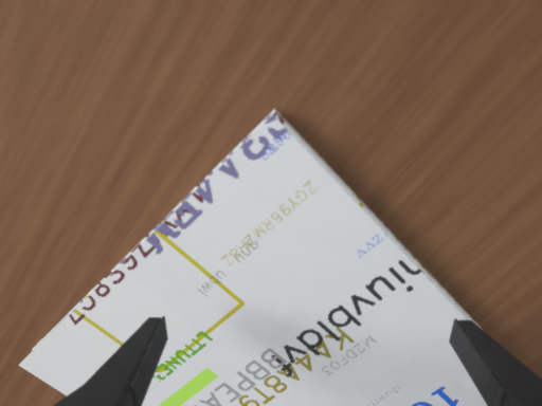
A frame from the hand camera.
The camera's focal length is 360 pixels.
Could you estimate how far the book seen at (271, 296) is from the camera?
Answer: It's roughly 136 millimeters from the lens.
Along the viewing direction, how far away is the spot at pixel (351, 375)?
Answer: Roughly 150 millimeters.
The spot at pixel (185, 216) or the spot at pixel (290, 370), which one's closer?
Answer: Pretty sure it's the spot at pixel (185, 216).
How far away does the spot at pixel (522, 154) sit from the point where this was shot?
Answer: Roughly 125 millimeters from the viewpoint.
